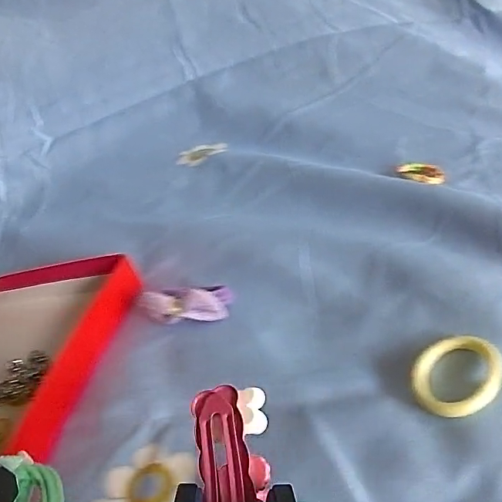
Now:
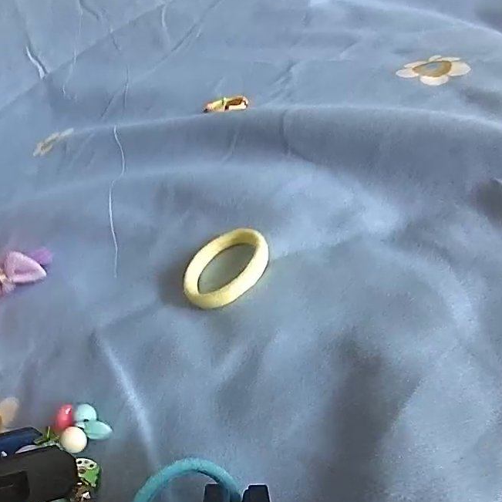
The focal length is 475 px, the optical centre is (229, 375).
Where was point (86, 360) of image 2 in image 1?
[293, 436]
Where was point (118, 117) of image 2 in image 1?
[284, 148]
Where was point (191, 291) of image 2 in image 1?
[421, 391]
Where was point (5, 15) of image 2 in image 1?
[154, 4]
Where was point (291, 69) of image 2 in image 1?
[478, 148]
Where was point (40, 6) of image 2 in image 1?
[196, 4]
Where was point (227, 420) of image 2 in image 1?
out of view
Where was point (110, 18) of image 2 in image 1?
[274, 35]
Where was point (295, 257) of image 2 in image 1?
out of view
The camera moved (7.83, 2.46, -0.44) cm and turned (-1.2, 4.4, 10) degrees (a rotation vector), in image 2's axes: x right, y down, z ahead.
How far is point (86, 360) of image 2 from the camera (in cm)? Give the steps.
Match in image 1: (293, 436)
Lens distortion: small
Without the rotation = (293, 436) rotated by (1.2, -4.4, -10) degrees = (265, 417)
Shift in x = 265 - 86 = 179 px
Pixels from centre = 265 - 229 = 36 px
Depth = (focal length · move right - pixels from centre · move ahead) / shift = (475 · 7.83 - 36 · (-0.44)) / 179 = (3719.25 - (-15.84)) / 179 = 3735.09 / 179 = 20.9 cm
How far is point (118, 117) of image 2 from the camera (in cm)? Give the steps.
Match in image 1: (284, 148)
Lens distortion: too large to triangulate
Depth by eye ≈ 35.0 cm
